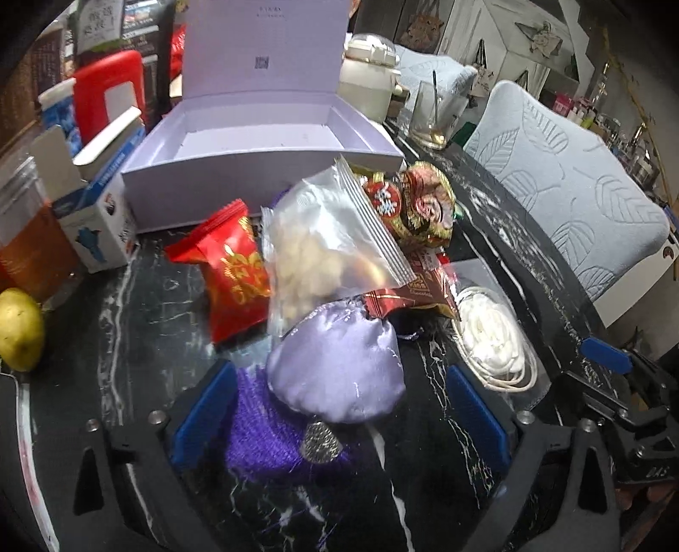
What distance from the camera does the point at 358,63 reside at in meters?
0.273

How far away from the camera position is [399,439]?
11.8 centimetres

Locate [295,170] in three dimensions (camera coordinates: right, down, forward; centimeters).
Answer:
(-3.1, -8.4, 17.3)

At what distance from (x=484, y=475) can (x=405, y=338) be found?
0.103m

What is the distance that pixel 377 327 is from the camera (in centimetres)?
11.8

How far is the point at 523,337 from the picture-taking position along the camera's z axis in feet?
0.536

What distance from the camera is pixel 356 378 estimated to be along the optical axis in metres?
0.100

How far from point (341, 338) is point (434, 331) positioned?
0.081m

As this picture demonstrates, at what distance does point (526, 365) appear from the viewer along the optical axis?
0.477 feet

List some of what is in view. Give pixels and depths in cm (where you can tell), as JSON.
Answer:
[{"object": "clear snack bag", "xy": [327, 246]}, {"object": "lilac pouch", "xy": [340, 374], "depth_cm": 10.1}]

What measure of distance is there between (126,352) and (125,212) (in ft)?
0.336

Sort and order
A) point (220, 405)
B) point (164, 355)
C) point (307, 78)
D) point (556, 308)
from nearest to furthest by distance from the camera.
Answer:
1. point (220, 405)
2. point (164, 355)
3. point (556, 308)
4. point (307, 78)

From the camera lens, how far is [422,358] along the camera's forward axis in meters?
0.149

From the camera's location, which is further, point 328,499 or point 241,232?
point 241,232

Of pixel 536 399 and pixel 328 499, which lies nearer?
pixel 328 499

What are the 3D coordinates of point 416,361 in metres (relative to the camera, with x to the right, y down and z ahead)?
(0.047, 0.045, 0.147)

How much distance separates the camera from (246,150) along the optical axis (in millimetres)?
150

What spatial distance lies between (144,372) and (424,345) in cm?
16.8
